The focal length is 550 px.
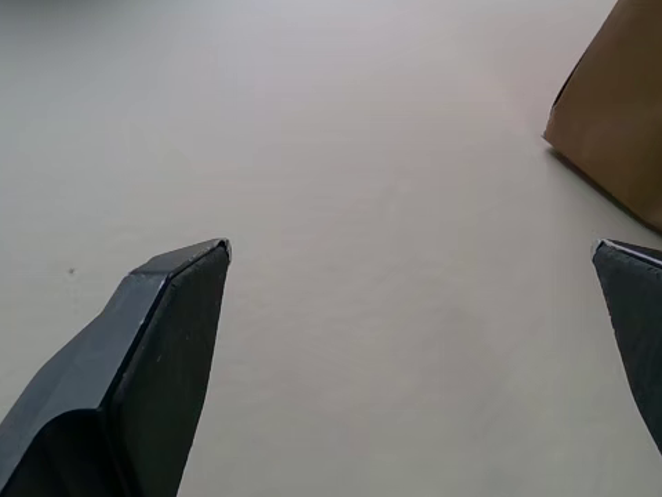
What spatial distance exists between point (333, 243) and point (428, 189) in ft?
0.142

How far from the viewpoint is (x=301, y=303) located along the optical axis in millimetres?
157

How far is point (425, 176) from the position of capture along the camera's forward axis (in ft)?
0.639

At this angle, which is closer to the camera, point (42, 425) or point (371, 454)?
point (42, 425)

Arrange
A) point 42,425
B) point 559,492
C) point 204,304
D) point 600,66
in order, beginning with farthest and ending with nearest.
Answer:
1. point 600,66
2. point 559,492
3. point 204,304
4. point 42,425

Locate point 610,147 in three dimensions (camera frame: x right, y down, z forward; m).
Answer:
(0.105, -0.038, 0.198)

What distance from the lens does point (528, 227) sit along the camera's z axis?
0.186 metres

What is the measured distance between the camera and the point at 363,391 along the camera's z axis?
0.465 ft

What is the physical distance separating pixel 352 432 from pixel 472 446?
3.0cm

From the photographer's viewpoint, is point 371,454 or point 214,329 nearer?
point 214,329

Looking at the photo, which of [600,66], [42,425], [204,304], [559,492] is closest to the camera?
[42,425]

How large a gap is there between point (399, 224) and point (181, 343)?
0.112m

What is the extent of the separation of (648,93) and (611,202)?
0.133ft

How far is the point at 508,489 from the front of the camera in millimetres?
127

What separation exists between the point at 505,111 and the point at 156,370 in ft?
0.633

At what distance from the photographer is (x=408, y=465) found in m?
0.130

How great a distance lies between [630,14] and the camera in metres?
0.174

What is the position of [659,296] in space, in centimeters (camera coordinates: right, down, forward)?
(4.9, 0.7, 7.9)

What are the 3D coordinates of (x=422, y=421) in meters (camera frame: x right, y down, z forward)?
(0.023, 0.044, 0.138)

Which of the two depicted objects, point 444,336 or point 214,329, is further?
point 444,336

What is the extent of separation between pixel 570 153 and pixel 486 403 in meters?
0.116

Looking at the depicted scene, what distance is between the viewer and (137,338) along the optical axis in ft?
0.224

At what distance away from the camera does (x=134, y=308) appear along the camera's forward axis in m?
0.073
